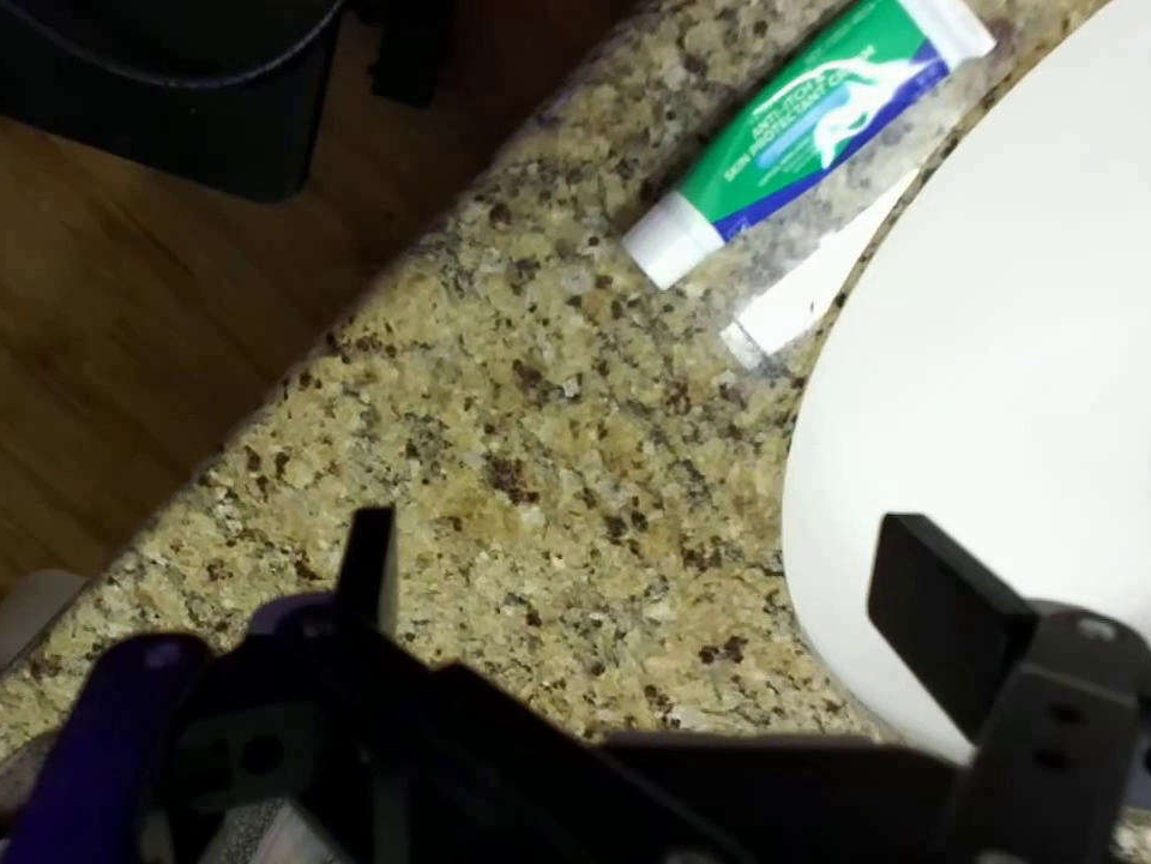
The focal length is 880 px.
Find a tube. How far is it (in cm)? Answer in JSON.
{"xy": [893, 43], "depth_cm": 26.3}
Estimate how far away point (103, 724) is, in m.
0.095
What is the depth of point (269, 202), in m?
0.449
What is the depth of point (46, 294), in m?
1.276
